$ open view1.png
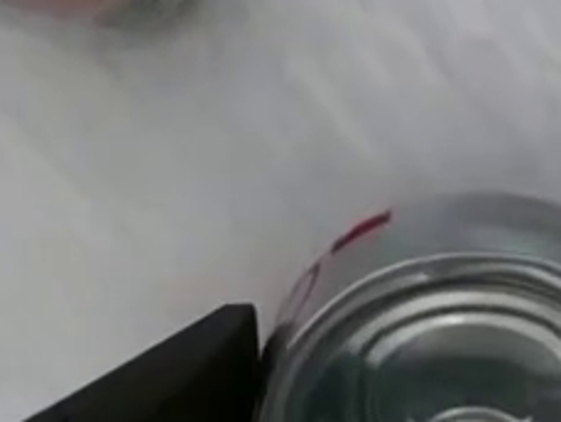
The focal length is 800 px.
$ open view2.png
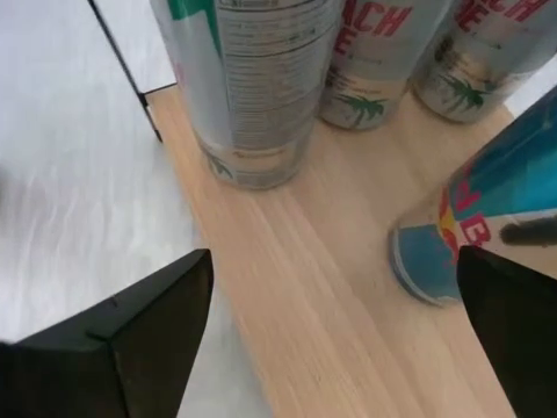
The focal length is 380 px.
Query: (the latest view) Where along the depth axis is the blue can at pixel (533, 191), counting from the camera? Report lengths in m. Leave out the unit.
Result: 0.098
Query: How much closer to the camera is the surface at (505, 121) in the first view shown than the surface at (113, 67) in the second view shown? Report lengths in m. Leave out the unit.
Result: 0.069
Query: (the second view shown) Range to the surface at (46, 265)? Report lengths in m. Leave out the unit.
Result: 0.226
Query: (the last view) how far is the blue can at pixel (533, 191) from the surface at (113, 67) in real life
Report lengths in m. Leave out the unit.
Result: 0.272
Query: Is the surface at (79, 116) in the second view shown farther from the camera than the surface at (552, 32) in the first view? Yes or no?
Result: yes
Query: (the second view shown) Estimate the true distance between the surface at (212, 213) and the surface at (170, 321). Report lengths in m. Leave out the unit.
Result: 0.118
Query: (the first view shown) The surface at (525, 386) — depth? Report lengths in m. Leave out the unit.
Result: 0.091
